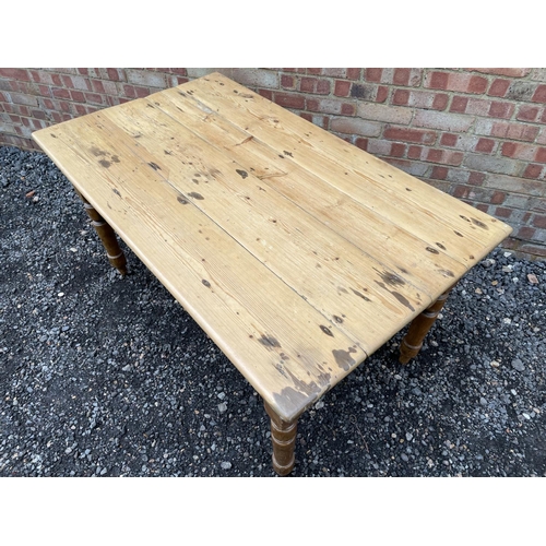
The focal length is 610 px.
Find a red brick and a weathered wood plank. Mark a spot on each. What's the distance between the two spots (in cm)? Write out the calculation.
Red brick: at (457, 82), depth ≈ 220.8 cm
Weathered wood plank: at (205, 271), depth ≈ 168.7 cm
Offset across the image ≈ 109.6 cm
Depth offset = 220.8 − 168.7 = 52.1 cm
Straight-line distance = √(offset across the image² + depth offset²) = √(109.6² + 52.1²) = 121.4 cm
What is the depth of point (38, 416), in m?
2.085
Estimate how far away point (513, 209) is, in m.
2.477
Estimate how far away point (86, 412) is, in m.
2.093
